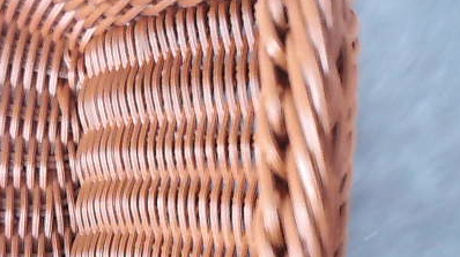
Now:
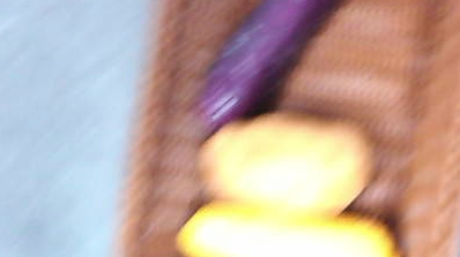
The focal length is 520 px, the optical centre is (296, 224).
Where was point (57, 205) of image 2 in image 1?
out of view
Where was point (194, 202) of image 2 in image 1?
out of view
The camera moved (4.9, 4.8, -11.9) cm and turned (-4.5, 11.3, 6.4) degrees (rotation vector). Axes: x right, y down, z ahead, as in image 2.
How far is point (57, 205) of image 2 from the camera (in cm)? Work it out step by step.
In image 1: out of view, so can't triangulate
Depth by eye: about 40.2 cm
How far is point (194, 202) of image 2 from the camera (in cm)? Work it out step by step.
In image 1: out of view, so can't triangulate
Depth by eye: about 35.2 cm
